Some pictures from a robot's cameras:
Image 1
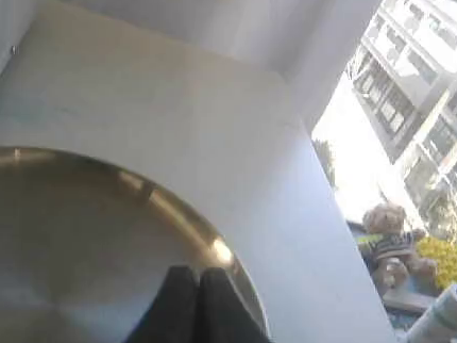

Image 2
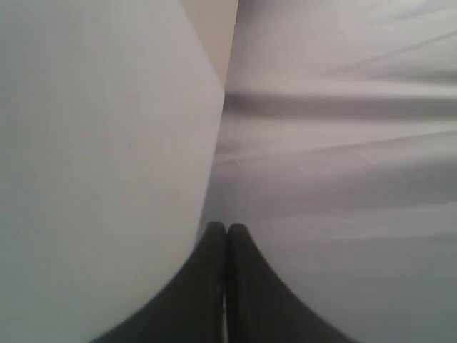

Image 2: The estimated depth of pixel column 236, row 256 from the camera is 4 inches.
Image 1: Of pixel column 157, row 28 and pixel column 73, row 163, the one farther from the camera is pixel column 157, row 28.
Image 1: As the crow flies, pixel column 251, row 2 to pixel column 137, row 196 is 19 inches.
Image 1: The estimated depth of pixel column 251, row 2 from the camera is 30 inches.
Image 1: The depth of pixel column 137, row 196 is 15 inches.
